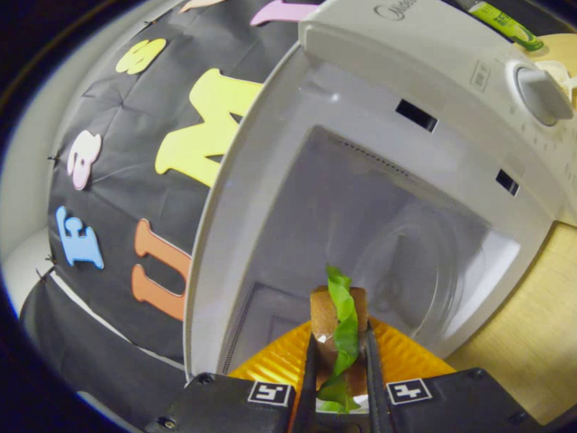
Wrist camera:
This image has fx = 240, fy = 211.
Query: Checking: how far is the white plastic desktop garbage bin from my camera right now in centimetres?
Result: Not found.
Query: I need to know if the spot at pixel (345, 110) is closer than 4 cm to the camera.
Result: No.
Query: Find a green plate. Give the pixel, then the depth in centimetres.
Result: Not in the image.
Query: Locate the sandwich and estimate the distance from the camera (centimetres).
Result: (339, 318), 10.7 cm
